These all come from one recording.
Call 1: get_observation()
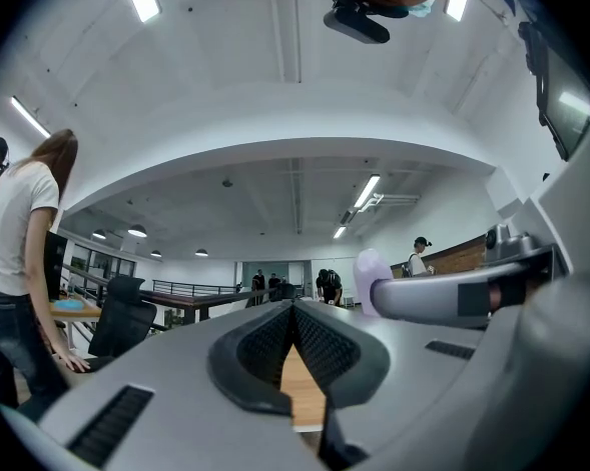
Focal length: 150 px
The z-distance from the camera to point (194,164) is 110cm.
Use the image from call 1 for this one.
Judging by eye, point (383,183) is 281cm from the camera.
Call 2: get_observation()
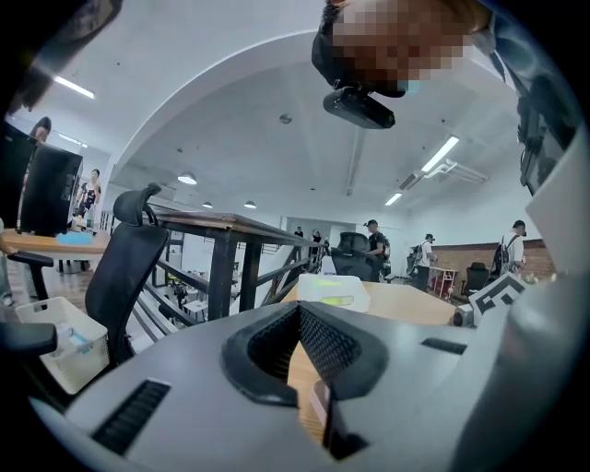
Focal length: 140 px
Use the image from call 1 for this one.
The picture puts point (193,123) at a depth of 116cm.
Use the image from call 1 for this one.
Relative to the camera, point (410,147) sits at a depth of 105cm.
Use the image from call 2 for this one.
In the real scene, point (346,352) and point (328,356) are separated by 2cm, point to point.
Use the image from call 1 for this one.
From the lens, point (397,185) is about 284cm away.
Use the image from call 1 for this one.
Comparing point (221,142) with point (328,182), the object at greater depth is point (328,182).
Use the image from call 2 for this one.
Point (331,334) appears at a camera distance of 7cm.
